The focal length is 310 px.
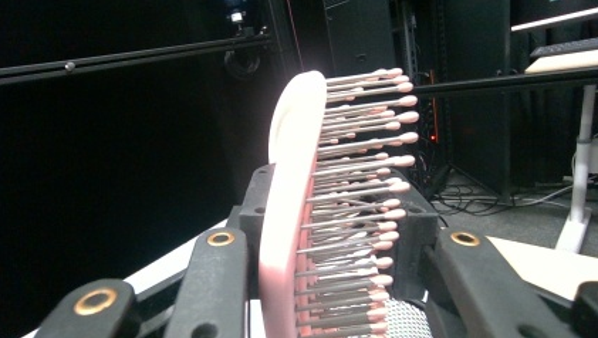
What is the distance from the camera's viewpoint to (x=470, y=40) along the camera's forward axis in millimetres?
1416

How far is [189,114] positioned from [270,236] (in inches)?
46.41

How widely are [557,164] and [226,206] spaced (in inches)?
61.36

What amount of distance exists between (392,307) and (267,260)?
0.27 metres

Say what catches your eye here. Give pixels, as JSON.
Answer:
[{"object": "bristles", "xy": [357, 205]}]

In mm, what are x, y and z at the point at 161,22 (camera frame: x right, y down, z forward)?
(-471, -503, 1046)

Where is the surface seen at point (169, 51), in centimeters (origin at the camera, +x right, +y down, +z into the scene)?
(-42.9, -38.9, 101.8)

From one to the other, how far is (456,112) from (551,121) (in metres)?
0.44

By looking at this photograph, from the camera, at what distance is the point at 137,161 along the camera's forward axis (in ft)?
3.44

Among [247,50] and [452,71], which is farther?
[452,71]

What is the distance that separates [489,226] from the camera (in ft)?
4.96

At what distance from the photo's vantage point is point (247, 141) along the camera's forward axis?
134.5 centimetres

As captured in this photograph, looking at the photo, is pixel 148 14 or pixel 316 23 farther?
pixel 316 23

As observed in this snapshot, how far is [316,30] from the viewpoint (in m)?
1.23

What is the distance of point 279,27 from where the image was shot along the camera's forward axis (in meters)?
1.25

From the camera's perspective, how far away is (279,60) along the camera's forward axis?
1.31 m

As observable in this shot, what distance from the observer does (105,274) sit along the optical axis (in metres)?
1.02
